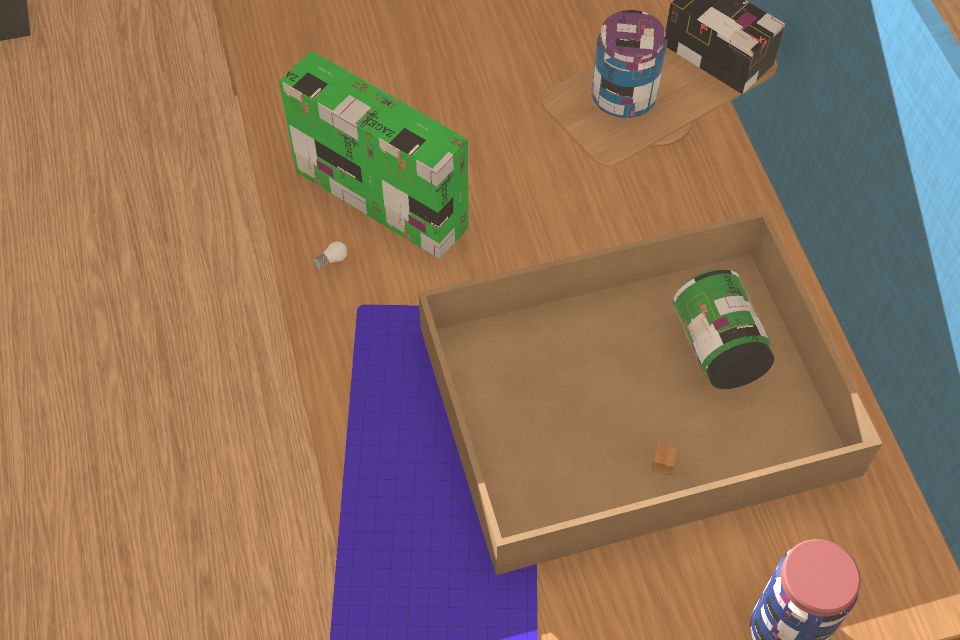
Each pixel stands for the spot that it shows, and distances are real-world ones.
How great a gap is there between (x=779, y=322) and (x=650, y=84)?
308mm

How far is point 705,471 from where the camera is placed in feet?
4.40

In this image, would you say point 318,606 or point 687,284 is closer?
point 687,284

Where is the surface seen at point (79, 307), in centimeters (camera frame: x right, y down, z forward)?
(-67.6, -2.1, 216.4)

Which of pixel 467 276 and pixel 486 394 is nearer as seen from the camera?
pixel 486 394

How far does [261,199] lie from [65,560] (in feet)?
2.40

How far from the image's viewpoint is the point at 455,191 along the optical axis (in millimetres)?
1422

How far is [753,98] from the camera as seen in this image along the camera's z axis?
1701 mm

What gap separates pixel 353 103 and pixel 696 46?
1.409ft

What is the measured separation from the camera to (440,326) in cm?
142.9

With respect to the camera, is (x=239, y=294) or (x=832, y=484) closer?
(x=832, y=484)

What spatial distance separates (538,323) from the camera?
1436mm

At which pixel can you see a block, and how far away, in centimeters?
(664, 459), 132.3 centimeters

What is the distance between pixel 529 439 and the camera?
135.9 centimetres

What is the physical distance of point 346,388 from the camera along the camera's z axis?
139.8 centimetres

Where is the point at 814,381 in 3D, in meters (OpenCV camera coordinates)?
(0.363, 0.067, 1.392)

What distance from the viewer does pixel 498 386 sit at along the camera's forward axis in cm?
139.3

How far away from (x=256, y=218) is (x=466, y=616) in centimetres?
117.3
